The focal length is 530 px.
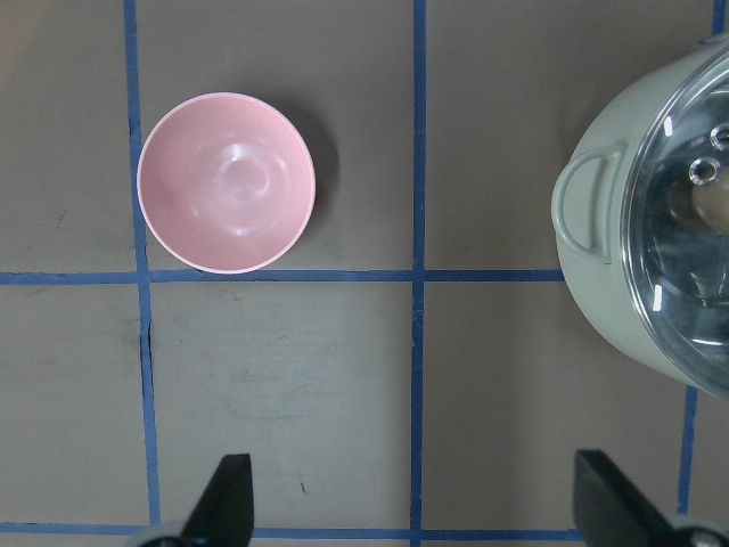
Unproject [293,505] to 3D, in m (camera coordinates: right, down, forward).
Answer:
(-0.069, 0.211, 0.477)

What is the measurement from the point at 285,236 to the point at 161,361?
165mm

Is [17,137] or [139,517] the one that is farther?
[139,517]

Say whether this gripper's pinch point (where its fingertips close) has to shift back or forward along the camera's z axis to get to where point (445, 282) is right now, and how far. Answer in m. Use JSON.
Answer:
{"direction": "forward", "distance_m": 0.290}

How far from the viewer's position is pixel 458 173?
440mm

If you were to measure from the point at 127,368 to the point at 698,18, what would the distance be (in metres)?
0.562

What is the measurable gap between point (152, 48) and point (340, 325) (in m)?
0.279

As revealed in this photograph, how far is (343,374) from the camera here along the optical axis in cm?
46.2

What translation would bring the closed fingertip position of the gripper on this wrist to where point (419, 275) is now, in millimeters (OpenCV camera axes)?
(31, -56, 290)

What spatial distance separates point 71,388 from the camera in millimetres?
471

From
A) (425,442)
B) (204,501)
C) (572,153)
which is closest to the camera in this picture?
(204,501)

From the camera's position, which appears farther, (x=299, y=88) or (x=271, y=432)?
(x=271, y=432)

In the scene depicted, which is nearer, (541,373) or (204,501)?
(204,501)

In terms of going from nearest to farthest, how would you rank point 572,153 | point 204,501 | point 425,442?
point 204,501 < point 572,153 < point 425,442

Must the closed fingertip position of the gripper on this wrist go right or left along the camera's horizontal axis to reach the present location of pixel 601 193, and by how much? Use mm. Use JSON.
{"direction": "right", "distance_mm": 136}

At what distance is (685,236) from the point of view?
387 mm

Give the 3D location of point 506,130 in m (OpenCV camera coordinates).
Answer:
(0.113, -0.117, 0.435)

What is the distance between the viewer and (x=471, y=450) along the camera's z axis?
1.529 feet

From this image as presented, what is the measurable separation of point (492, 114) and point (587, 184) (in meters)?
0.117

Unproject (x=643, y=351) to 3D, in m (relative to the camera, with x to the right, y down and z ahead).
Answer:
(0.185, 0.053, 0.355)

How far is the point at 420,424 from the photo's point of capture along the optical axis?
465 millimetres

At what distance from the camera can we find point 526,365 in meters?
0.456

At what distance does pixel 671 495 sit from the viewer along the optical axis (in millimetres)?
465

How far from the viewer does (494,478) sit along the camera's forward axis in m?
0.468

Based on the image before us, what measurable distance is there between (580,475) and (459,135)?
341 millimetres

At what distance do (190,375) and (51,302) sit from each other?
13.8 cm

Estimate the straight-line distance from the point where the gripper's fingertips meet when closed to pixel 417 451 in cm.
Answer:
32.5
